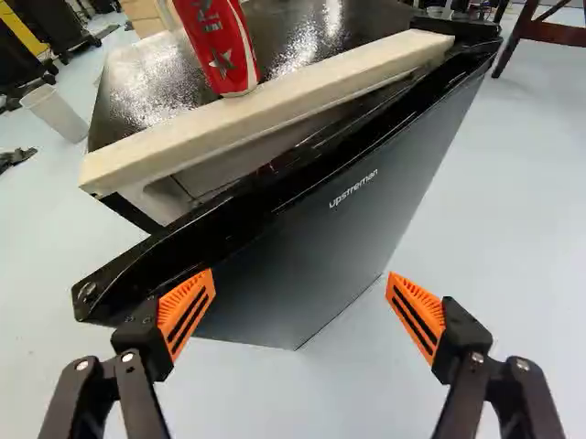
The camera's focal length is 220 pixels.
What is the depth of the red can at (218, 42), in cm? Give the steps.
Physical span ~ 5.3 cm
Opposite edges: (195, 53), (246, 30)
Span in pixels = sqrt((246 - 195)**2 + (53 - 30)**2) = 56 px
Depth = focal length * physical span / span in pixels = 220 * 5.3 / 56 = 20.8 cm
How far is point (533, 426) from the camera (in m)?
0.074
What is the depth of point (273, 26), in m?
0.337
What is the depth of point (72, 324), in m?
0.986
